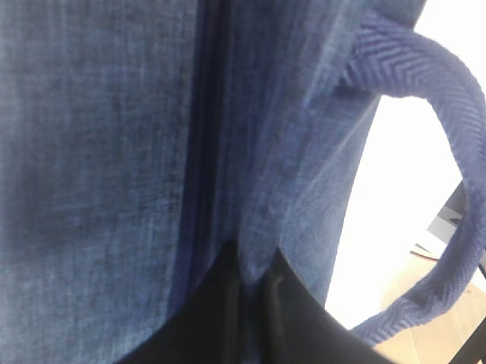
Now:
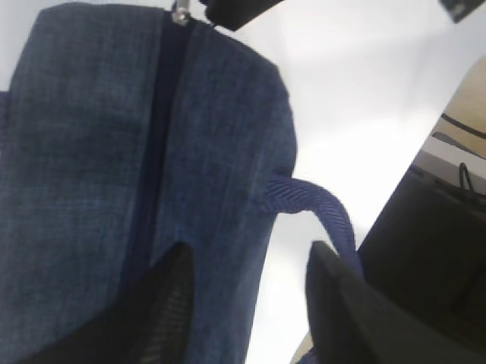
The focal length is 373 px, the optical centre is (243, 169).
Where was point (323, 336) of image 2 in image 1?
on the gripper
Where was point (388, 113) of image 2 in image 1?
out of view
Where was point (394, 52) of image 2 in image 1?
out of view
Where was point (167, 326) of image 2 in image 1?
on the gripper
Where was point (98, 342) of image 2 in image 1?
on the gripper
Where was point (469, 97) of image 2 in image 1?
out of view
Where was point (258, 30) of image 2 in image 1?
out of view
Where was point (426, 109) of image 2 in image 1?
out of view
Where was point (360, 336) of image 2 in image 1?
on the gripper
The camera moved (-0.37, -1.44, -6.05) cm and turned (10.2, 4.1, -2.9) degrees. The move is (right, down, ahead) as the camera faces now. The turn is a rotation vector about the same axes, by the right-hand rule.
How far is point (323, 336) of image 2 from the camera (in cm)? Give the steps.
Same point in image 1: it moves with the camera, so can't triangulate
Depth by eye ≈ 9.8 cm
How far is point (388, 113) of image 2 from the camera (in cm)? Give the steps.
Same point in image 1: out of view, so can't triangulate
Depth by eye ≈ 31.5 cm
